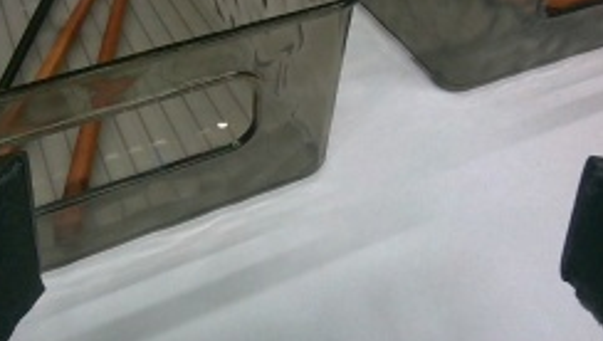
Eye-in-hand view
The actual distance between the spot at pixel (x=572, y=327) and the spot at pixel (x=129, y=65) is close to 6 in.
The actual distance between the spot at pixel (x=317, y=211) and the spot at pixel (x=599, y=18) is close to 7 in.
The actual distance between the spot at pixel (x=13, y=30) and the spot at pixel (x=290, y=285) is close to 8 in.
